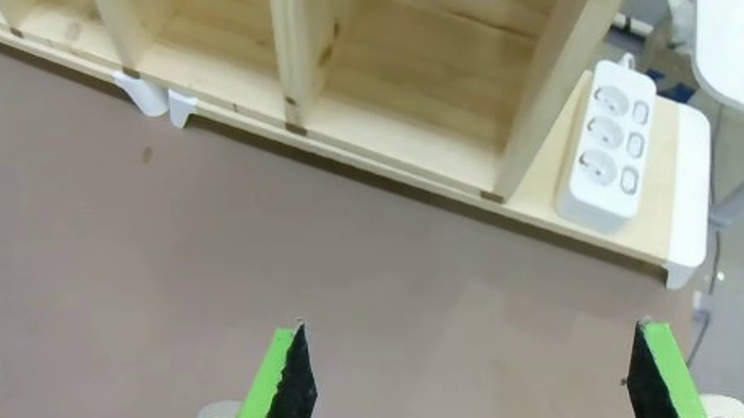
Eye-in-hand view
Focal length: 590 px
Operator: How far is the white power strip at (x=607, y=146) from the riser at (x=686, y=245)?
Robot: 5.1 inches
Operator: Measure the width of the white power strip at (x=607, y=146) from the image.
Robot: 2.7 inches
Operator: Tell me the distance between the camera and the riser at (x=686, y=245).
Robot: 21.6 inches
